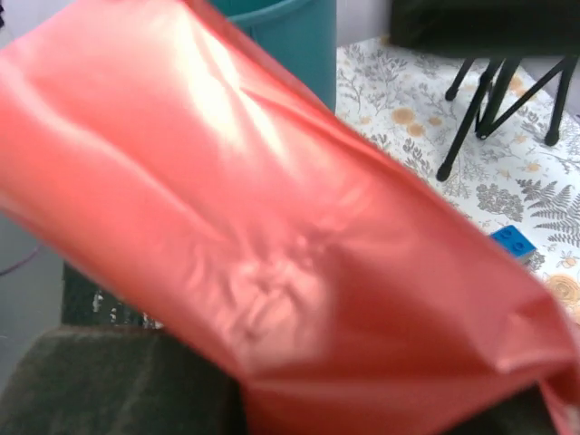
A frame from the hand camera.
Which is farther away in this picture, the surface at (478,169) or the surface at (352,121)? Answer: the surface at (352,121)
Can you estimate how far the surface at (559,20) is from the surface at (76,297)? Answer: 620 millimetres
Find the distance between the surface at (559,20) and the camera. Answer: 103 millimetres
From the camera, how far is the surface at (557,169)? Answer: 522 millimetres
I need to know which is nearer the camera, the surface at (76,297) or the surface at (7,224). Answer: the surface at (76,297)
